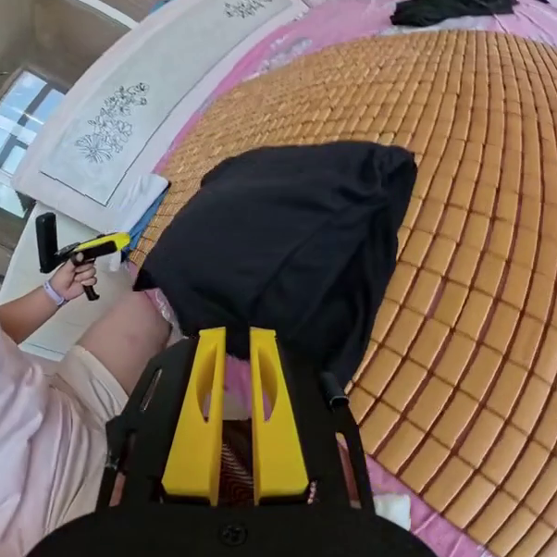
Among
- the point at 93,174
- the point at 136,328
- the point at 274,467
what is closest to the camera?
the point at 274,467

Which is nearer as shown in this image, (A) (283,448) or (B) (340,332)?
(A) (283,448)

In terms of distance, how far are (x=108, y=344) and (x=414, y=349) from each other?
1.562 ft

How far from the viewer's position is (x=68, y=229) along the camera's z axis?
2.703 ft

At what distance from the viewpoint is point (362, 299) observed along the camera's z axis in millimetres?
210

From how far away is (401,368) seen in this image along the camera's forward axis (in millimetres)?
179

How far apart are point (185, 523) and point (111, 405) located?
385 millimetres

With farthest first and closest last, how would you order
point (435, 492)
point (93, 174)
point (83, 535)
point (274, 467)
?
point (93, 174) → point (435, 492) → point (274, 467) → point (83, 535)

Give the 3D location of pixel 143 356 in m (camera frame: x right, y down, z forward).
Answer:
(-0.259, 0.145, 0.438)

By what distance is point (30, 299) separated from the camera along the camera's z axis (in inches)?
14.68

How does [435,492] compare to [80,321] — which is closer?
[435,492]

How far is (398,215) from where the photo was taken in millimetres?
232

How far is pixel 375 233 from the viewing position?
0.738 feet

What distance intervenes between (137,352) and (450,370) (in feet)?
1.580

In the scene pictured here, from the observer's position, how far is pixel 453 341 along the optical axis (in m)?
0.168

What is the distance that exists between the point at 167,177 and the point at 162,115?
1.198ft

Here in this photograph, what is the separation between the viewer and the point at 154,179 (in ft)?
2.215

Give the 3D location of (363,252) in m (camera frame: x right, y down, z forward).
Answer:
(0.073, -0.024, 0.221)

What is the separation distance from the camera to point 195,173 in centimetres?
62.7

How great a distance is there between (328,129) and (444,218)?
25.0 centimetres

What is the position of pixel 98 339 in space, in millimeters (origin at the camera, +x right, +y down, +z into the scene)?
(-338, 103, 401)

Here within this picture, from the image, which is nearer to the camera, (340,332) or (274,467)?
(274,467)

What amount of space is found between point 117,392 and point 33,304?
0.279m
